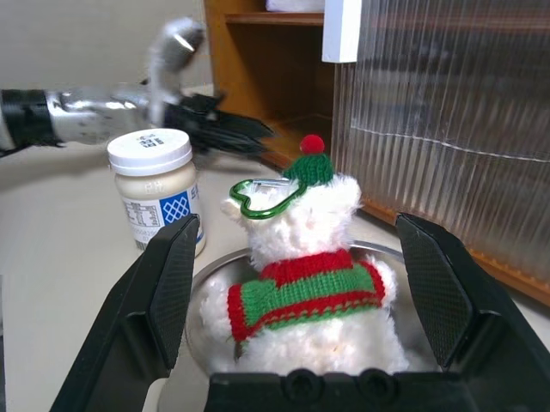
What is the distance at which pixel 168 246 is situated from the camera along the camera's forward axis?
0.085 metres

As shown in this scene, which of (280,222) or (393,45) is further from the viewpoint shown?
(393,45)

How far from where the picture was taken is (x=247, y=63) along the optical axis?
429 mm

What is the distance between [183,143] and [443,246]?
196 mm

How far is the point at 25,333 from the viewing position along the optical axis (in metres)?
0.215

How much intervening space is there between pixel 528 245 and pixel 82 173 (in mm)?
446

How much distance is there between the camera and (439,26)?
8.20 inches

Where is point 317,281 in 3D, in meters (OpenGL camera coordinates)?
(0.022, -0.036, -0.160)

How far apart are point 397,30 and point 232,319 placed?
21.3cm

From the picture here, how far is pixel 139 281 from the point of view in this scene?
0.075 meters

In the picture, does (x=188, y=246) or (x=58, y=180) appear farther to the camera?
(x=58, y=180)

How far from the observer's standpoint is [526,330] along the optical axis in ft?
0.208

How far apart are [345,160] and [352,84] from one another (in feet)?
0.218

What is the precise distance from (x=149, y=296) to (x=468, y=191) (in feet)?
0.750

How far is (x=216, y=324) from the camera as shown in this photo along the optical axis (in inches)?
7.03

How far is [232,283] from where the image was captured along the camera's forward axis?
20.6 centimetres

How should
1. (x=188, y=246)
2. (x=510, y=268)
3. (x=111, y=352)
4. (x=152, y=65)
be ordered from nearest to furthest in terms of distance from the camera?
(x=111, y=352)
(x=188, y=246)
(x=510, y=268)
(x=152, y=65)

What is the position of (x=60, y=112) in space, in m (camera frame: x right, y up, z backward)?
(-0.210, 0.095, -0.341)

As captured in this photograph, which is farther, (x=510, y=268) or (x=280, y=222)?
(x=510, y=268)

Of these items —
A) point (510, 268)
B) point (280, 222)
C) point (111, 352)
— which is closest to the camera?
point (111, 352)

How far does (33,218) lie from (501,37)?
0.400 m

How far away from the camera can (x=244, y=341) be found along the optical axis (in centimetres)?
17.2

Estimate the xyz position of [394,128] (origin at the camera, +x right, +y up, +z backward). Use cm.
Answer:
(9.4, 5.8, -25.6)
